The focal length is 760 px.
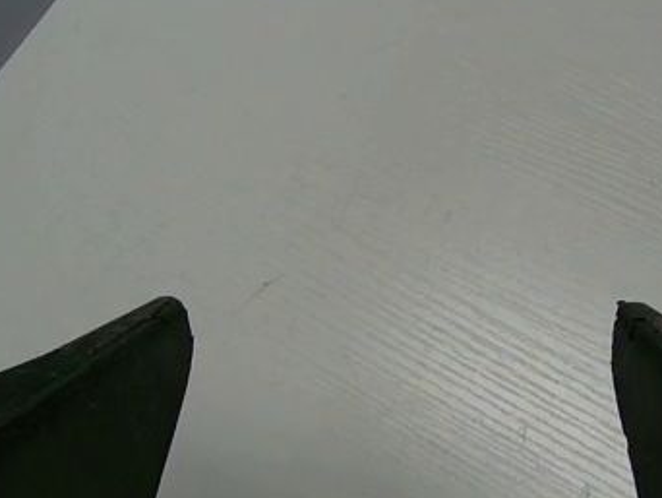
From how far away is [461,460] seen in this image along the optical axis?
29.5cm

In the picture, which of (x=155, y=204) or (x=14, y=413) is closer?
(x=14, y=413)

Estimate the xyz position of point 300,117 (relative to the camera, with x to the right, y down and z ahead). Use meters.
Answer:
(-0.013, -0.060, 0.349)

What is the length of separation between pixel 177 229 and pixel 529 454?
0.176 m

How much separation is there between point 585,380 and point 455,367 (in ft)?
0.172

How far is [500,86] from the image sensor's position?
13.40 inches

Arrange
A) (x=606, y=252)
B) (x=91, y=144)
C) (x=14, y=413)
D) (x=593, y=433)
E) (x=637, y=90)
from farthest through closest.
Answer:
(x=91, y=144)
(x=637, y=90)
(x=606, y=252)
(x=593, y=433)
(x=14, y=413)

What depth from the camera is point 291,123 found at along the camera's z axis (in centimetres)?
34.8

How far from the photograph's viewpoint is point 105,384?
0.379 ft

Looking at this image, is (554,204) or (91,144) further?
(91,144)

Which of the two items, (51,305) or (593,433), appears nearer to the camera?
(593,433)

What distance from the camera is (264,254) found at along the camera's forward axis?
13.05 inches

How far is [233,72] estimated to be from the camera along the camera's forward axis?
0.360 m

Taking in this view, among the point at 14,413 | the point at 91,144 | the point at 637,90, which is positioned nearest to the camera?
the point at 14,413

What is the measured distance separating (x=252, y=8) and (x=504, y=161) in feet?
0.469

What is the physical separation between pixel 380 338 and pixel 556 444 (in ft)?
0.269

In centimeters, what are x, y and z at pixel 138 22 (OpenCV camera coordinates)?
(-9.1, -10.9, 37.5)

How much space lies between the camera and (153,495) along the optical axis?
0.445ft

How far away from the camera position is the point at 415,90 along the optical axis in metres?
0.345

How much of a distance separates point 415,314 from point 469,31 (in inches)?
5.41

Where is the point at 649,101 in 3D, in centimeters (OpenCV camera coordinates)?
(14.4, -6.7, 32.9)

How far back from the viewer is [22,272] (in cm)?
34.4

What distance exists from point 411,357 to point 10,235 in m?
0.183
